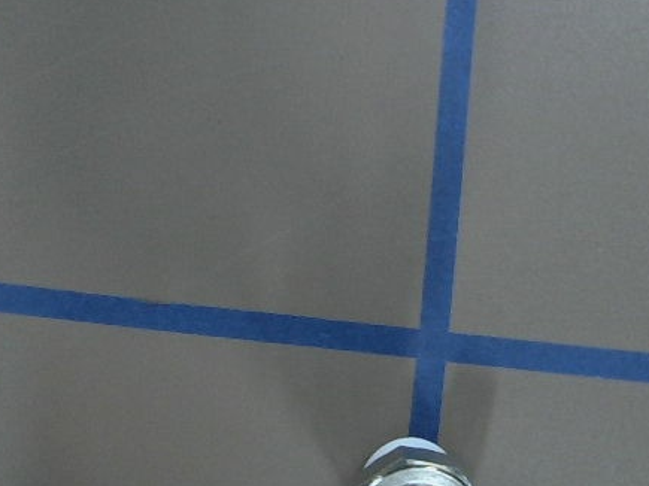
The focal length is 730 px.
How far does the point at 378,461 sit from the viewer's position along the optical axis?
0.789 feet

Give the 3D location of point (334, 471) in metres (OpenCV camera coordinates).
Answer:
(0.004, 0.078, 0.251)

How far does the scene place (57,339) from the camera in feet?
0.881

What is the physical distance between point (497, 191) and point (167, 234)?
0.371ft

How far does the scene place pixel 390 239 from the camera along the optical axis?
247 millimetres

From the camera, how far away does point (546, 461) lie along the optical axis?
238mm

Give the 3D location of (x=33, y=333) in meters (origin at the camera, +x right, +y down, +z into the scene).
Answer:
(-0.098, 0.031, 0.270)

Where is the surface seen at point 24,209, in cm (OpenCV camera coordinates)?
(-10.1, -1.2, 27.0)

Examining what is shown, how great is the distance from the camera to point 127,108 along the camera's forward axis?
0.263 metres

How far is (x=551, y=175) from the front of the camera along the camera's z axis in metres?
0.237

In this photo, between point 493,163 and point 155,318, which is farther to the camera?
point 155,318

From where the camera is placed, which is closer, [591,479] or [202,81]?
[591,479]

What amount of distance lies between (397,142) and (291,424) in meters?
0.102

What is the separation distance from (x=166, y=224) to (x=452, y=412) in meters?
0.117

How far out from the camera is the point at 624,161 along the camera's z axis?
0.762ft

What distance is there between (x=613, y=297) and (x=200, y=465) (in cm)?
15.2

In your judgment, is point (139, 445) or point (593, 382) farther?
point (139, 445)

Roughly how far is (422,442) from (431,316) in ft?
0.138

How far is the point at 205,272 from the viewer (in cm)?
25.9

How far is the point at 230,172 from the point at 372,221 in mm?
51

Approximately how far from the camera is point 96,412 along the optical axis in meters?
0.266
